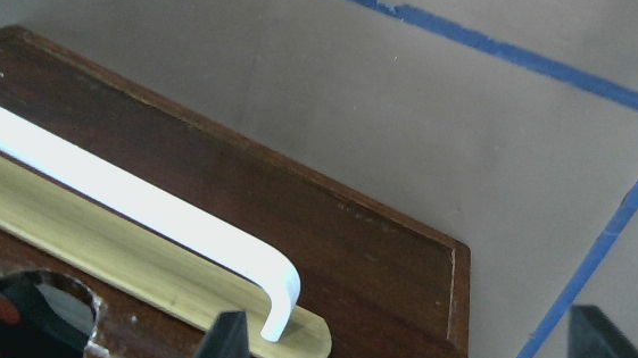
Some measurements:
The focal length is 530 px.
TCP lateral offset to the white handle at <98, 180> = Left 4.3 inches.
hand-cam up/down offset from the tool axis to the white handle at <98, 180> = Up 1.4 inches.
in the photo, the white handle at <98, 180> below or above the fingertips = Above.
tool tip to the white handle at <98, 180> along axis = 1.3 inches.
